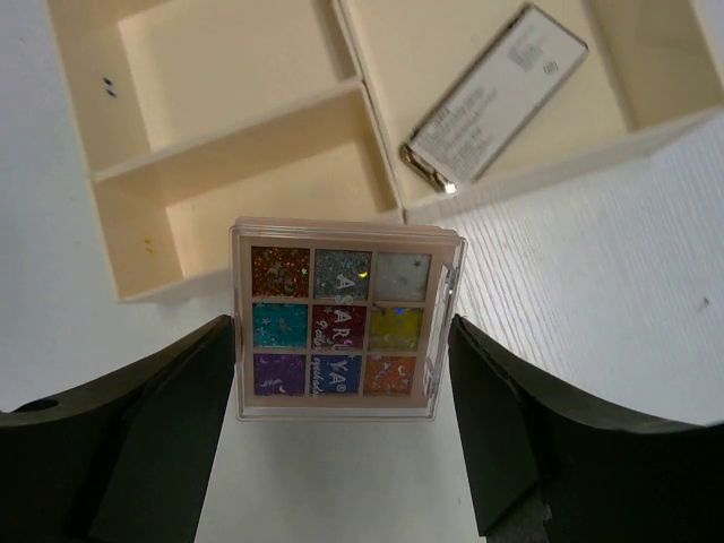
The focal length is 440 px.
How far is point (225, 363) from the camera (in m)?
0.134
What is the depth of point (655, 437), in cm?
4.6
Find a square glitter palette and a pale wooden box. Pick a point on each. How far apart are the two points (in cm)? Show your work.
Square glitter palette: pixel (343, 304), depth ≈ 13.8 cm
Pale wooden box: pixel (222, 110), depth ≈ 31.6 cm
Difference across the image ≈ 16.0 cm
Depth difference = 31.6 - 13.8 = 17.8 cm
Straight-line distance = sqrt(difference across the image^2 + depth difference^2) = sqrt(16.0^2 + 17.8^2) = 23.9 cm
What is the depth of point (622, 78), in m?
0.281
